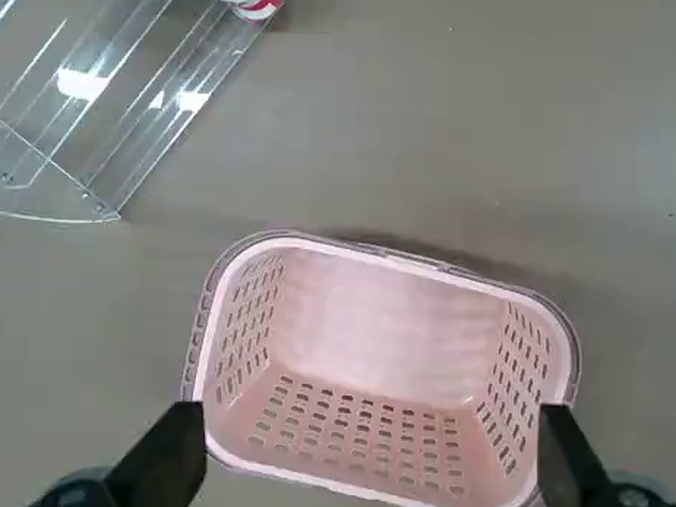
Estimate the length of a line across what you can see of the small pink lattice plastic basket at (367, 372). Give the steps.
Real size ≈ 19.1 cm
Edges: (353, 494), (409, 255)
Size in the image = √((409 − 353)² + (494 − 255)²) = 245 px
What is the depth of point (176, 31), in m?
0.577
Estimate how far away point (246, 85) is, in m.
0.589
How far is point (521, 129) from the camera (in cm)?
59.5
